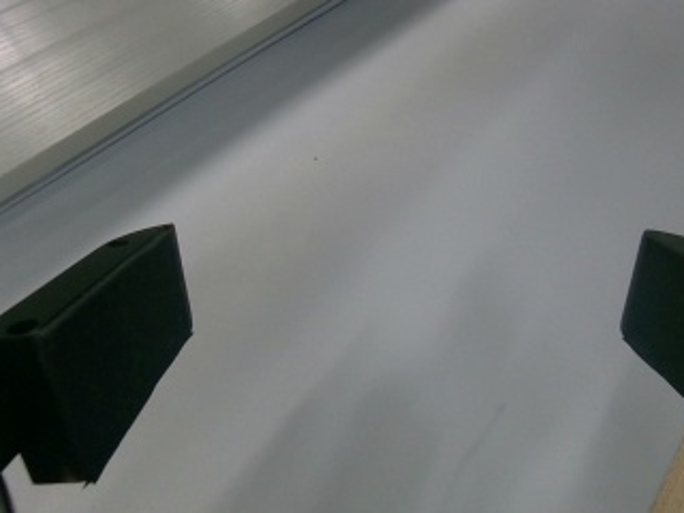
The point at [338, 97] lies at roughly 23 centimeters from the camera.
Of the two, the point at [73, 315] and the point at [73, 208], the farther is the point at [73, 208].
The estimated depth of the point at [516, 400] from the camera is 14 centimeters.
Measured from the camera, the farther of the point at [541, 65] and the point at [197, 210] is the point at [541, 65].
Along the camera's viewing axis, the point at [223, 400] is 14 centimeters out.
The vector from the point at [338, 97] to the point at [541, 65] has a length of 11 centimeters.
